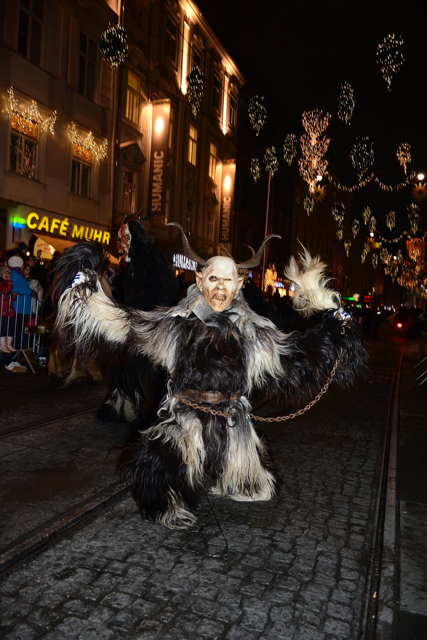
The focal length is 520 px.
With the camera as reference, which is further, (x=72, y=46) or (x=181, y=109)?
(x=181, y=109)

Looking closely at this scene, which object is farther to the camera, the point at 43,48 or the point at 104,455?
the point at 43,48

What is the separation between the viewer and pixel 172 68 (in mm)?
22453

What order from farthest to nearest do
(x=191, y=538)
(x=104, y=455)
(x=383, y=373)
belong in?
1. (x=383, y=373)
2. (x=104, y=455)
3. (x=191, y=538)

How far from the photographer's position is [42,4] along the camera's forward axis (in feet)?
48.8

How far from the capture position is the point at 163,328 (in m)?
3.56

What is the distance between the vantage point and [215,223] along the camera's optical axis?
28875mm

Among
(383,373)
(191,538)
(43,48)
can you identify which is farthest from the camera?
(43,48)

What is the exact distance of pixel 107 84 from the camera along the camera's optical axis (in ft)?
58.9

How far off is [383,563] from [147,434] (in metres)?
1.72

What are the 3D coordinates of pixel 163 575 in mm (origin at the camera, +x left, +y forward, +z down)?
(271, 2850, 1397)

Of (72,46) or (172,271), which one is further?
(72,46)

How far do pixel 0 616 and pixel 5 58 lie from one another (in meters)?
14.6

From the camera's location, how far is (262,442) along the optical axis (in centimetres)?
397

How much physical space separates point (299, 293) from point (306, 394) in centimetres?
79

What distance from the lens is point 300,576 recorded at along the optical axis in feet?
9.69

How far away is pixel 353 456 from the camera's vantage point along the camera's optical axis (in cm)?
548

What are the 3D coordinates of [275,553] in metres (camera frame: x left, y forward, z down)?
(-0.38, 3.21, 1.44)

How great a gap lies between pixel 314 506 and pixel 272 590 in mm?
1298

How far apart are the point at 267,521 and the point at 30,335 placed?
7.89 metres

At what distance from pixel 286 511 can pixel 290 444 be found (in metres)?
1.96

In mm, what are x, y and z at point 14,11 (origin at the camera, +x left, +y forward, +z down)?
(5246, 13742, -8143)

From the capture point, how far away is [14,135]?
1423 cm
